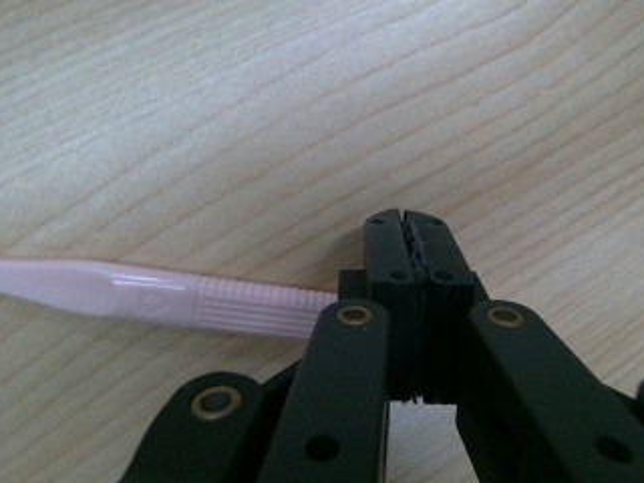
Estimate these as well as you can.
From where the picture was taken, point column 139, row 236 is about 103mm away.
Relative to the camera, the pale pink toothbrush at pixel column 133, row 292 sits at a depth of 103mm.
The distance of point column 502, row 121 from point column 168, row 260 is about 89mm.
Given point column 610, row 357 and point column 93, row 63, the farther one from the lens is point column 610, row 357.
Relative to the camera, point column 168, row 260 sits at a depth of 104mm.
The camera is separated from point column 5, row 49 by 95mm.
